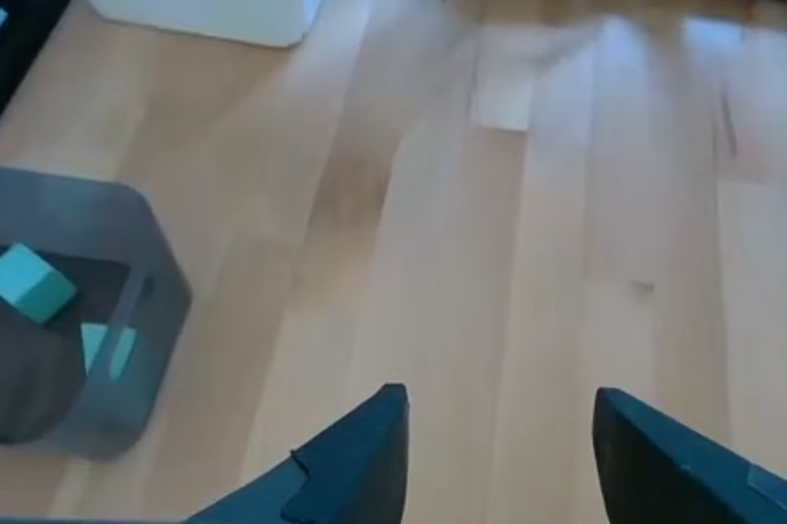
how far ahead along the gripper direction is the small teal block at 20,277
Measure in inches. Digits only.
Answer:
9.0
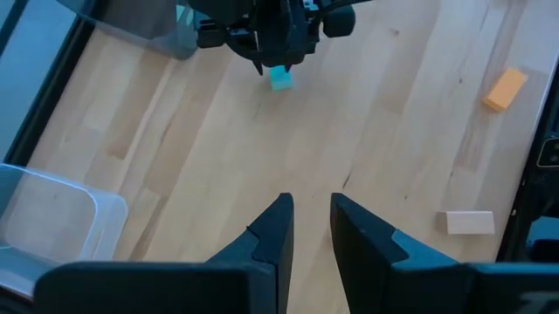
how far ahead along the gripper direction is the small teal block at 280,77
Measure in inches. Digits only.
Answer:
13.4
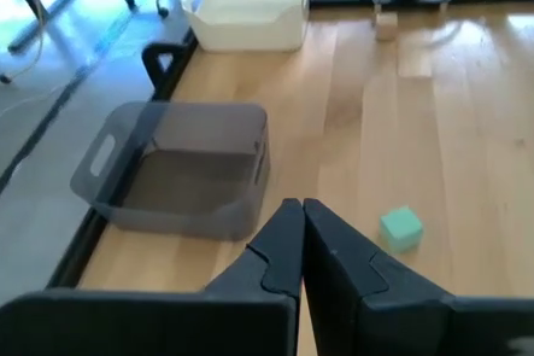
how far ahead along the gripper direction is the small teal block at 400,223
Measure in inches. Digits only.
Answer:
9.4
